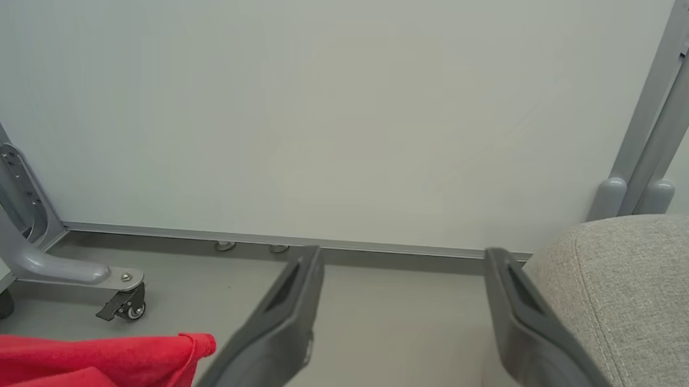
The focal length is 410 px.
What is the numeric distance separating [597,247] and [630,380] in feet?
0.389

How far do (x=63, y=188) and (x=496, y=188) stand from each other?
73.4cm

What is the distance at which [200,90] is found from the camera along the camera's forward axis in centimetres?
60.1

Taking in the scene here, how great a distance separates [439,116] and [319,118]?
170 millimetres

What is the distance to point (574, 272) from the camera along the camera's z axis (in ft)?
0.953

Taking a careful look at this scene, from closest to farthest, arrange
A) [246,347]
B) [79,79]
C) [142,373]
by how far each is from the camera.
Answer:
[246,347] < [142,373] < [79,79]

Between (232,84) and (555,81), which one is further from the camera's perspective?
(232,84)

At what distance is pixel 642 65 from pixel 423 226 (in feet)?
1.231

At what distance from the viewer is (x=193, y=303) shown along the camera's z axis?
2.339ft

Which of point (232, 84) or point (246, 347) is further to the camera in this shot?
point (232, 84)

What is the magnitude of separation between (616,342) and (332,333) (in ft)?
1.536

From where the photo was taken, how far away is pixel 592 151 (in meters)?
0.542

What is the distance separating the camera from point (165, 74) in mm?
596

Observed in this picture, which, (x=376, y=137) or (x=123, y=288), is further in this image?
(x=123, y=288)

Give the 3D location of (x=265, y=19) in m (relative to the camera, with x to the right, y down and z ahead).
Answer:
(-0.096, -0.215, 0.530)

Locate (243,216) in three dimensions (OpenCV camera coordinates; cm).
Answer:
(-17.1, 4.1, 71.5)

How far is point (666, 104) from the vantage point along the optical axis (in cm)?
49.2

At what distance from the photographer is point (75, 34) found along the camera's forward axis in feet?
1.926

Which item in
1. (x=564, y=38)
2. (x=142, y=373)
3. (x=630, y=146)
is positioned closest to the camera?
(x=142, y=373)

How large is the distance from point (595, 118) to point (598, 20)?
12.4 cm

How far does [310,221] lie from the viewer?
2.291ft

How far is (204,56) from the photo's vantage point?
57.1 centimetres

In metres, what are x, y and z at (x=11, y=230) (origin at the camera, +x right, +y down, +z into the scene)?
(-0.508, 0.057, 0.654)
